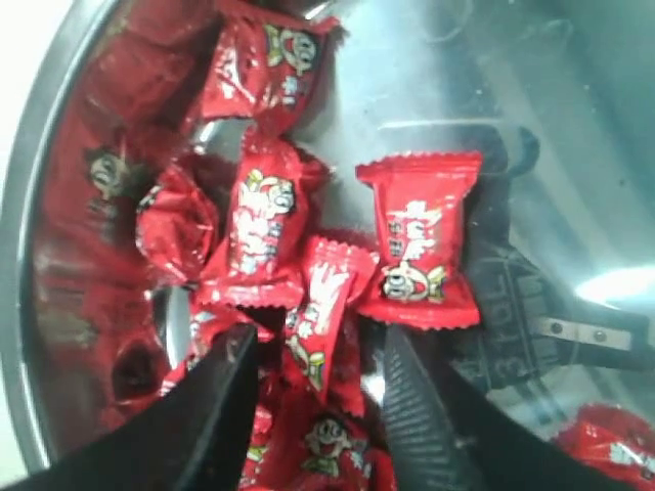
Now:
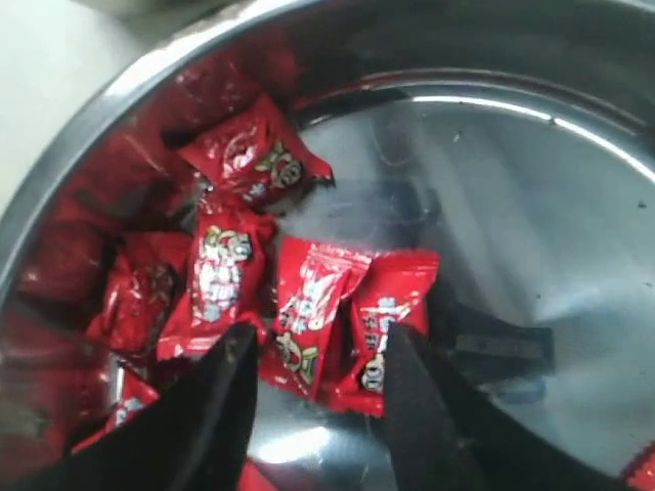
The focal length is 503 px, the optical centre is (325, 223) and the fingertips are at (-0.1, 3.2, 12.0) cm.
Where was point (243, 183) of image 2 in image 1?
[273, 89]
